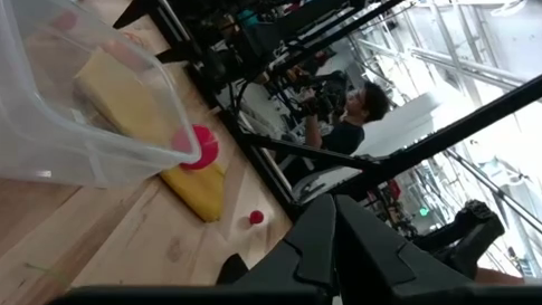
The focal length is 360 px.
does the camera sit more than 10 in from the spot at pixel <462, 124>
Yes
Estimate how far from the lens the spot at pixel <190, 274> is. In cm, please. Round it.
~39 cm
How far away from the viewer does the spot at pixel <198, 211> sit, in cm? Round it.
~46 cm
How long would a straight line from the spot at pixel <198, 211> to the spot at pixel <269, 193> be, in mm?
~358 mm
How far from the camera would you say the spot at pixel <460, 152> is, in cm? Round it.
~420 cm
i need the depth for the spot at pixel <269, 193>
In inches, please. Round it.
~32 in
